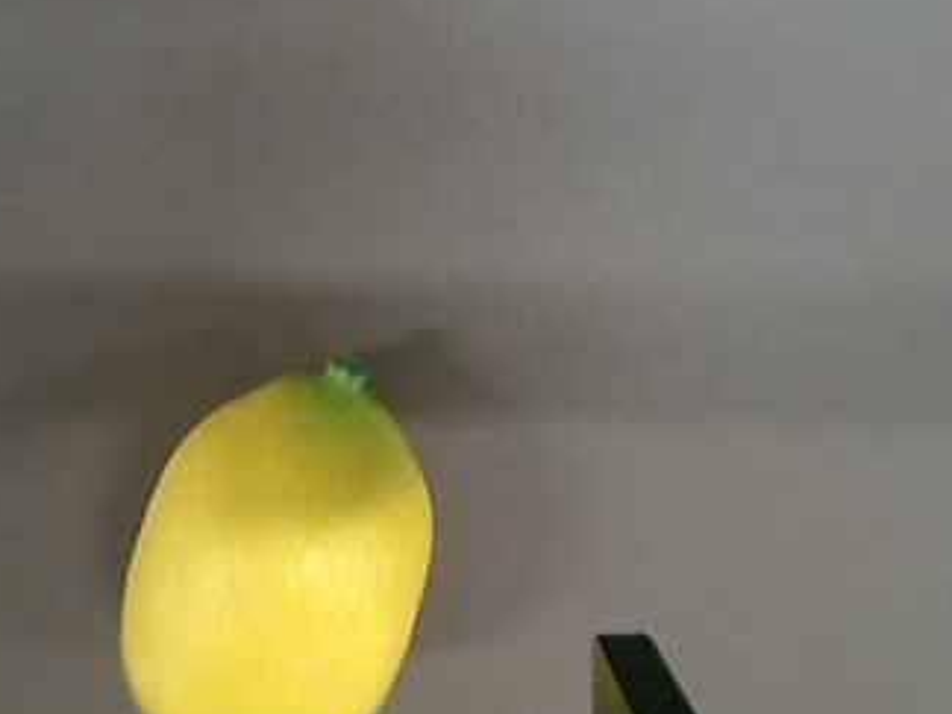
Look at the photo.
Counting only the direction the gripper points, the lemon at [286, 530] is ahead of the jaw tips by six centimetres.
